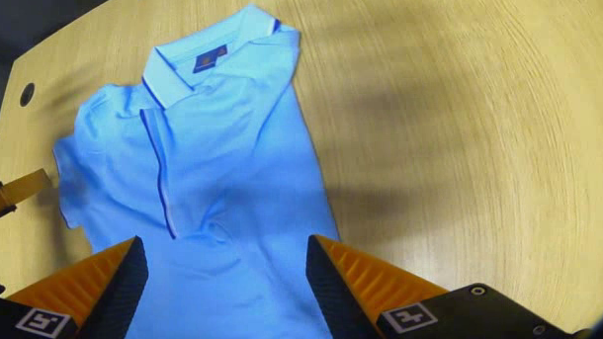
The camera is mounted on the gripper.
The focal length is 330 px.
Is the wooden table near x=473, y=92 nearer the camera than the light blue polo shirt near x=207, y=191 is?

Yes

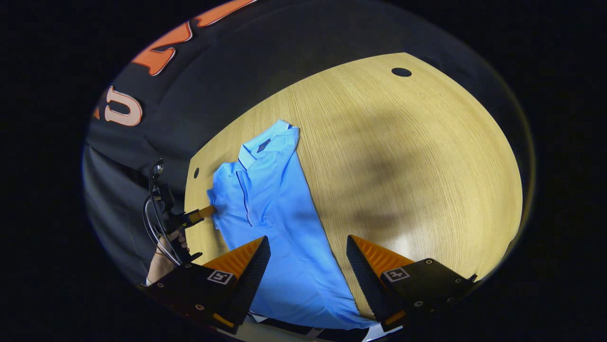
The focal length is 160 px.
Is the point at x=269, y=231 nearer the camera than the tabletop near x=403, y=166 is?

No

